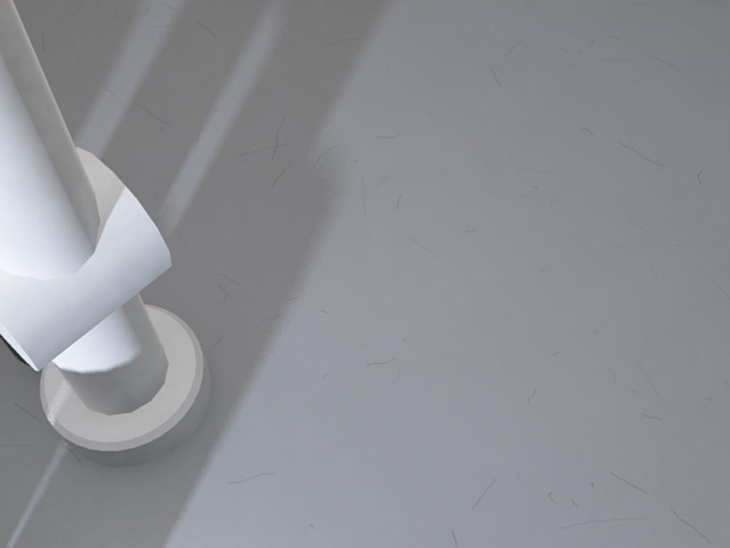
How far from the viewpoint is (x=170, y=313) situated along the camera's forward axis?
59.6 cm

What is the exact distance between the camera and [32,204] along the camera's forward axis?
15.00 inches

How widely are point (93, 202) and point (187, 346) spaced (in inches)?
6.81

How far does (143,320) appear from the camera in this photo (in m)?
0.517

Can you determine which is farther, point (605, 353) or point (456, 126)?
point (456, 126)

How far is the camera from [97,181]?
441 mm

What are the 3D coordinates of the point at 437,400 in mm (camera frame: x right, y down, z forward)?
(47, 82, 592)

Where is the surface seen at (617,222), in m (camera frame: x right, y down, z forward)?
(0.183, -0.037, 0.663)

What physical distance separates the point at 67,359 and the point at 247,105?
307 mm

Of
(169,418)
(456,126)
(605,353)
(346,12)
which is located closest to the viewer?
(169,418)

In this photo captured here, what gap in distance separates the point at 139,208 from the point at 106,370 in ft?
0.365

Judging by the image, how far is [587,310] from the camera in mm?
625

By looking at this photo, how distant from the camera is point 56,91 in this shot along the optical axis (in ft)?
2.458

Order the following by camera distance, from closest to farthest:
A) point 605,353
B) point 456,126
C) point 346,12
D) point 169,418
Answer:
point 169,418 → point 605,353 → point 456,126 → point 346,12

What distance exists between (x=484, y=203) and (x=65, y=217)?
35.1 cm

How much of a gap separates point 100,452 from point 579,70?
47.2 cm

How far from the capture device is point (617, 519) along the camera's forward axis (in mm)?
547

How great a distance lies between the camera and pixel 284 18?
30.99 inches

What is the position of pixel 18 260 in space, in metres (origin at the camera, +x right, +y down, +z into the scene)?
(-0.154, -0.006, 0.409)

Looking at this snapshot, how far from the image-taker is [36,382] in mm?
608

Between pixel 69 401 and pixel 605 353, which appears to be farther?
pixel 605 353

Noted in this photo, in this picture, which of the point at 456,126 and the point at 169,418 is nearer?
the point at 169,418

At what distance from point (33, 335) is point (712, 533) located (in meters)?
0.397
